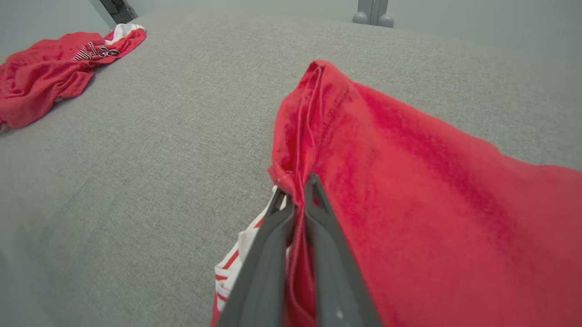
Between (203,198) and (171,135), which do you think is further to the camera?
(171,135)

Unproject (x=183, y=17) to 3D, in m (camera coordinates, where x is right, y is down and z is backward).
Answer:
(-0.210, -0.285, -0.427)

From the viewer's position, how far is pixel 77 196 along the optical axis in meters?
0.229

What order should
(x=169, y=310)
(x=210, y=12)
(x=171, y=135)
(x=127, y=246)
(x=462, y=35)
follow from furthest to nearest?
(x=462, y=35) > (x=210, y=12) > (x=171, y=135) > (x=127, y=246) > (x=169, y=310)

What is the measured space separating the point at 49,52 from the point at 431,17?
0.801 m

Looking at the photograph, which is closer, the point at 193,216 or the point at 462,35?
the point at 193,216

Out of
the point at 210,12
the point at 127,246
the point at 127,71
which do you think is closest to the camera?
the point at 127,246

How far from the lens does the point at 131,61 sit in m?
0.348

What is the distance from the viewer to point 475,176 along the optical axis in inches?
5.66

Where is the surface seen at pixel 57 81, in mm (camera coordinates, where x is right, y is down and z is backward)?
(-335, -118, -305)

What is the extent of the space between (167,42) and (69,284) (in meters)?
0.353

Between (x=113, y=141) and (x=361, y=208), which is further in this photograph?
(x=113, y=141)

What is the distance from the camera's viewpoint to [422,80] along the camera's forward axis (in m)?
0.233

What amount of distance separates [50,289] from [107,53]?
34.8 cm

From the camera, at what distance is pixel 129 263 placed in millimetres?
184

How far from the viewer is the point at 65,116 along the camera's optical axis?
0.303 meters

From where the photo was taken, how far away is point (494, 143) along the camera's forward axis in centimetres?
18.1

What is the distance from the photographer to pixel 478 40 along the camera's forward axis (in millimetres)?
508

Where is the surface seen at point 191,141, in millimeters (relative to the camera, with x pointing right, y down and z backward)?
(-103, -23, -231)

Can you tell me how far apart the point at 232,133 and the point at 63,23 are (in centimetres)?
89.3

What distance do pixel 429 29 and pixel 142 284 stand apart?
0.727 m

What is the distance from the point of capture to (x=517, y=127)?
0.188m

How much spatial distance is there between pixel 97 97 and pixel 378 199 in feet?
1.269
